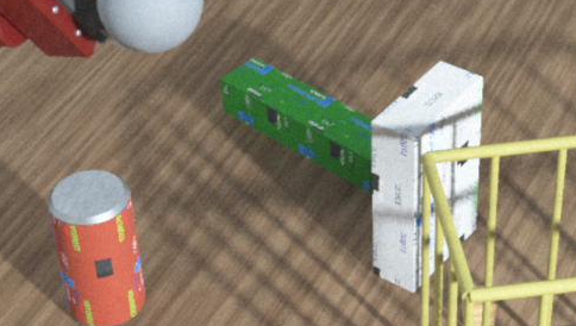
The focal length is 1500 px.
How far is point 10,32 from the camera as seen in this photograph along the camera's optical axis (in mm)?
961

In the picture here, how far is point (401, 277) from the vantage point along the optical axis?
125.0 centimetres

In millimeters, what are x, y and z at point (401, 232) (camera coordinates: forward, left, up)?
(1218, -92, -56)

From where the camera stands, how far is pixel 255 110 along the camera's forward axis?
4.645 ft

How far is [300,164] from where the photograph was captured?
4.555ft

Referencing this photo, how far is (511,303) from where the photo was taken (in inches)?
48.69

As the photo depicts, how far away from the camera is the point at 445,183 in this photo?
4.012 feet

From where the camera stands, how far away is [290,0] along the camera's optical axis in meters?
1.603

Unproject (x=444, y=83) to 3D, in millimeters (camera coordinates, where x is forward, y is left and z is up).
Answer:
(1200, -124, 63)

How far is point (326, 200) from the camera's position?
1.348 meters

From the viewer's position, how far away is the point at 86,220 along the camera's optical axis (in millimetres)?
1158

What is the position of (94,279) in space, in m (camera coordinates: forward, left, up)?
(1.194, 0.155, -0.093)
